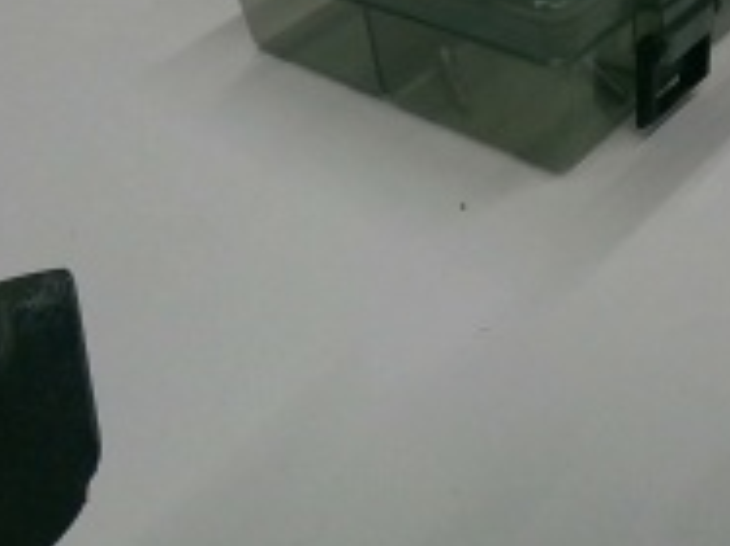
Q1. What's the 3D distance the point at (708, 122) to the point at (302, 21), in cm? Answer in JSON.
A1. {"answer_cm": 11.9}

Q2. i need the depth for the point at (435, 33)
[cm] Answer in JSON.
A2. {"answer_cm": 21.5}

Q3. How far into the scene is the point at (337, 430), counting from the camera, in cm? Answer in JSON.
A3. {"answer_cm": 16.8}

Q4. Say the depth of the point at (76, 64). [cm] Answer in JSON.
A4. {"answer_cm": 30.4}

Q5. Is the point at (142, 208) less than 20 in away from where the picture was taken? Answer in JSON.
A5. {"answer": true}

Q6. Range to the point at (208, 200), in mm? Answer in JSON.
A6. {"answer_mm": 233}

